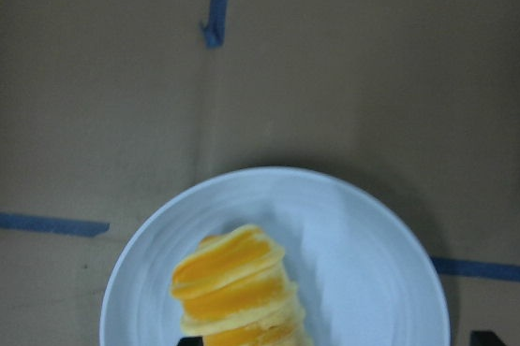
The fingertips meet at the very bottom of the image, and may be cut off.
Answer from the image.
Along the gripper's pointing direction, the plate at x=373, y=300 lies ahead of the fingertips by 4.0 in.
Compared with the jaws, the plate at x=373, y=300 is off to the right.
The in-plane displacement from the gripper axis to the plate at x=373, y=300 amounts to 1.2 in to the right and 0.9 in down.
